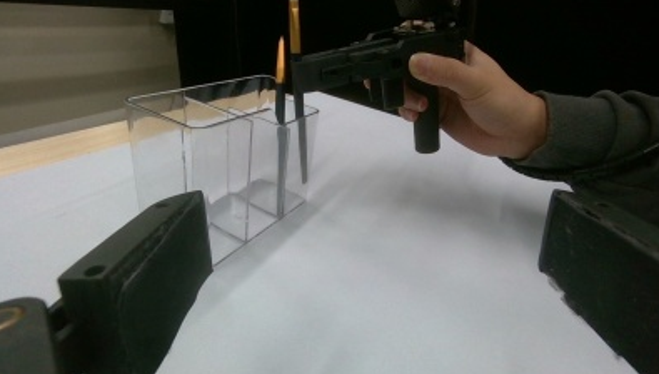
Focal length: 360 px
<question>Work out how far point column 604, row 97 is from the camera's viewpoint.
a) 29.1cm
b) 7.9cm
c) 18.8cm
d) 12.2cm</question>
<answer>a</answer>
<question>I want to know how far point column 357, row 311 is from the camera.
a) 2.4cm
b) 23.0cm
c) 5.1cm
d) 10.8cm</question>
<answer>b</answer>
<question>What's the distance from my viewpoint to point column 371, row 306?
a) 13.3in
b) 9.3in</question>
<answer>b</answer>
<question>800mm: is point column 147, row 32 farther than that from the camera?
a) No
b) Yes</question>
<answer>b</answer>
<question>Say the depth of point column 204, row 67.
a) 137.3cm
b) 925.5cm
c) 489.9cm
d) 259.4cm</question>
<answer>a</answer>
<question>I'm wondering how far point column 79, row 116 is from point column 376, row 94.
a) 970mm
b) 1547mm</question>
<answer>b</answer>
